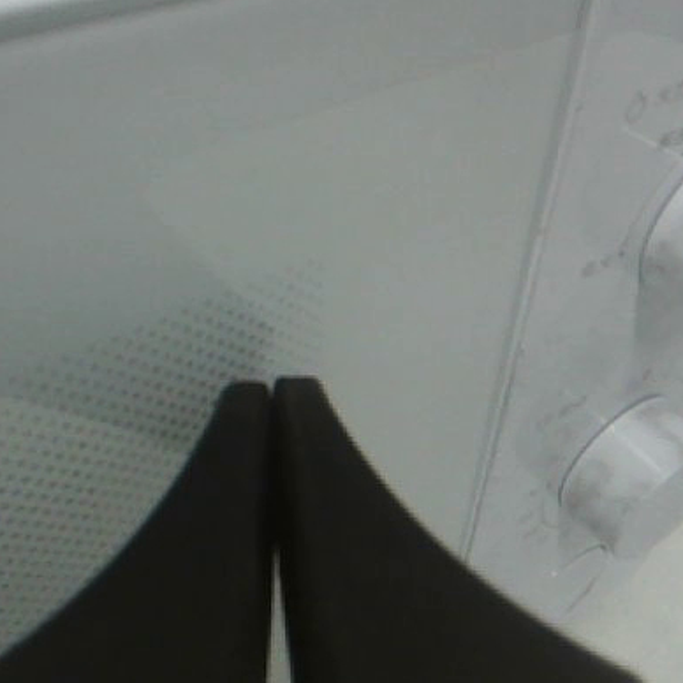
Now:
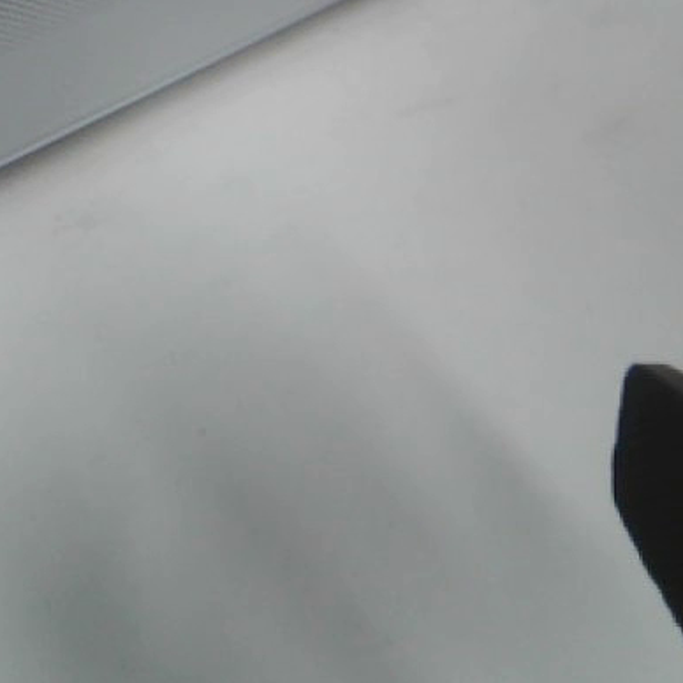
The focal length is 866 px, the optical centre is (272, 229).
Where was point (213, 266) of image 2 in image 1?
out of view
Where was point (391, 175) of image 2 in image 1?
out of view
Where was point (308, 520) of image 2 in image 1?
out of view
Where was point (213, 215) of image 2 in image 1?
out of view
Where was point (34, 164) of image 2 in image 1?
out of view
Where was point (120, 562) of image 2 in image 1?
out of view
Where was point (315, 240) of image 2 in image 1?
out of view
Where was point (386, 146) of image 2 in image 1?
out of view
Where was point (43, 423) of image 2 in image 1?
out of view
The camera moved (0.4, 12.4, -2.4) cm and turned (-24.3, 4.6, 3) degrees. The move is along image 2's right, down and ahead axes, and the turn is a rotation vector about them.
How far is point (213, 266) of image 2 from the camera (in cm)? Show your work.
Match in image 1: out of view, so can't triangulate
Estimated depth ≈ 27.8 cm
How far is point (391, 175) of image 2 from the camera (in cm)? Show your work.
Match in image 1: out of view, so can't triangulate
Estimated depth ≈ 29.5 cm
